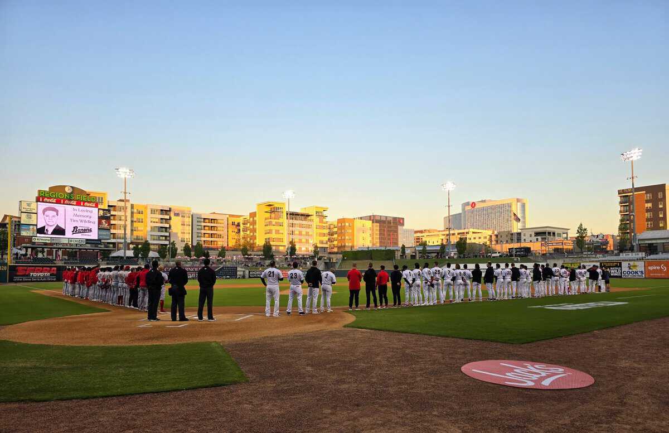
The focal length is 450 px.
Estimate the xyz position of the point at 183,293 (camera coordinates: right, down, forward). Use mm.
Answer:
(-5417, 2753, 16125)

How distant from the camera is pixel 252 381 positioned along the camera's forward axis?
7.60m

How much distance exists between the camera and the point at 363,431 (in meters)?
5.29

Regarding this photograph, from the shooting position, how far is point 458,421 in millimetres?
5590

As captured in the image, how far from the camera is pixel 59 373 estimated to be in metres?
8.26

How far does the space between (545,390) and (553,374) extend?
1.12 metres

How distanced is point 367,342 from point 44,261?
74.9 m

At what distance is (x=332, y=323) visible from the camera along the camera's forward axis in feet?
50.1

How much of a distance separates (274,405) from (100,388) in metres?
2.99

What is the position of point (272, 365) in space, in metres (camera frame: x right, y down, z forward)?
(-1.22, 2.92, 8.80)

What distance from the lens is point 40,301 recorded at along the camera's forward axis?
27109 mm

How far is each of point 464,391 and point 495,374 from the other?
4.32 feet

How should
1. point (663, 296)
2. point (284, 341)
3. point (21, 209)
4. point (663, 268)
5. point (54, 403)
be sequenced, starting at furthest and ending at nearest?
point (21, 209) → point (663, 268) → point (663, 296) → point (284, 341) → point (54, 403)

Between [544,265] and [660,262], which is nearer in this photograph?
[544,265]

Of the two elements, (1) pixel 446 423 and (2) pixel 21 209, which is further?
(2) pixel 21 209

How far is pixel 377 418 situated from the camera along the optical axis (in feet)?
18.9

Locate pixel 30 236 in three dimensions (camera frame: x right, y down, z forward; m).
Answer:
(-43.32, 2.82, 64.06)

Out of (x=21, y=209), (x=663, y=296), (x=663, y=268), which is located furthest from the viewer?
(x=21, y=209)

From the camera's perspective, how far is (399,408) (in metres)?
6.14

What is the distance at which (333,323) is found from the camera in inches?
601

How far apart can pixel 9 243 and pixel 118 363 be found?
5786 centimetres

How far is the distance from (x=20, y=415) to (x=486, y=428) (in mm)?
5970

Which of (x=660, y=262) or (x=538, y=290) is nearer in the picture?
(x=538, y=290)
